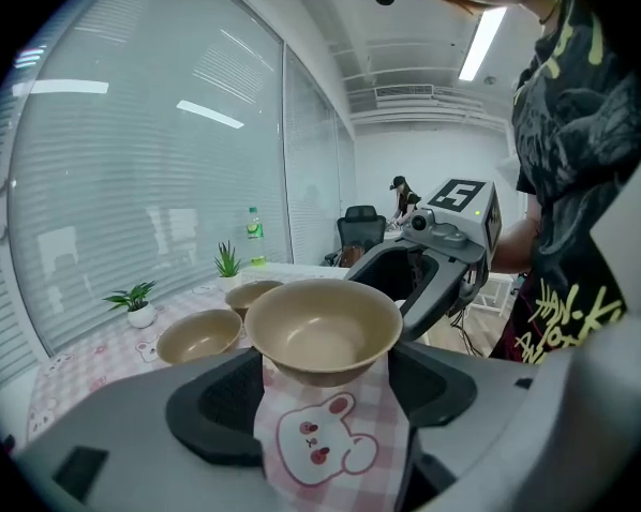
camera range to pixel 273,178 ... 84.3 centimetres
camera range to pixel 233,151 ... 58.2 centimetres
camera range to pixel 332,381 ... 6.9 centimetres
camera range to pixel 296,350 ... 10.4 centimetres
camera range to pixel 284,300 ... 11.5 centimetres
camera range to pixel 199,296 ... 38.8 centimetres
